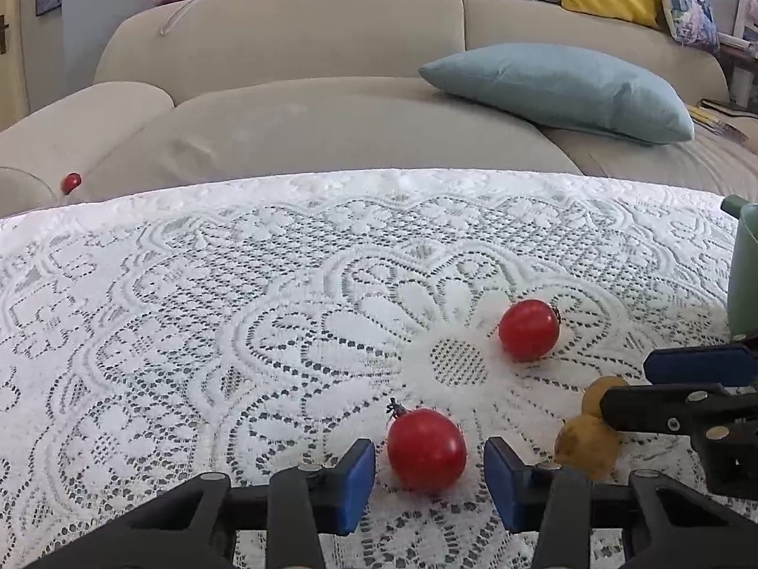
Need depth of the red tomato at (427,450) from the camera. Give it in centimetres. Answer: 15.9cm
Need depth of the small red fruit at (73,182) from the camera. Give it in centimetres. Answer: 46.0cm
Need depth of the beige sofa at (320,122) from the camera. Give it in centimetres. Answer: 54.3cm
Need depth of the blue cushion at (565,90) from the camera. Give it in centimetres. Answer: 59.2cm
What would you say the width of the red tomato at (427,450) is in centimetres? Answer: 3.1cm
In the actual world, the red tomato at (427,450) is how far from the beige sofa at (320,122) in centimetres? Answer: 53.2cm
